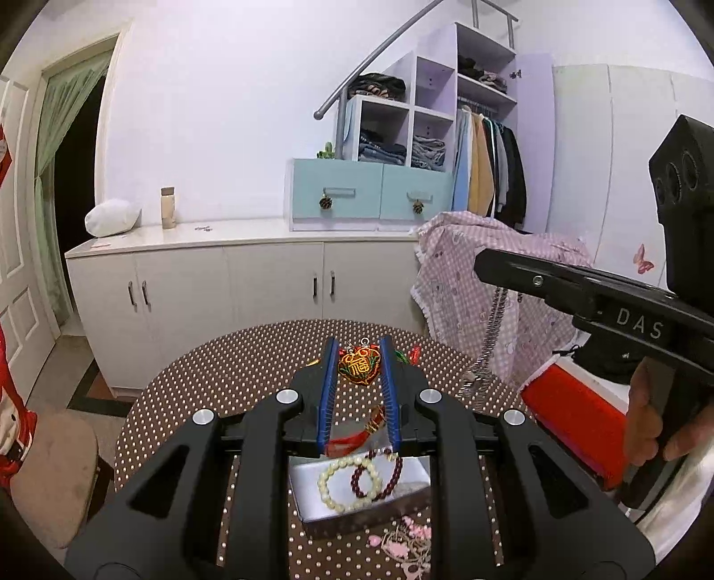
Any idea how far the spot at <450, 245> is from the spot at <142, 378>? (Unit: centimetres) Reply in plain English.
The distance is about 146.8 cm.
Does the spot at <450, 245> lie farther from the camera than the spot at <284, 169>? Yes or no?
no
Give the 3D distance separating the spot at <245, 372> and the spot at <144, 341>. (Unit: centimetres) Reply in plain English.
Best guess: 86.8 cm.
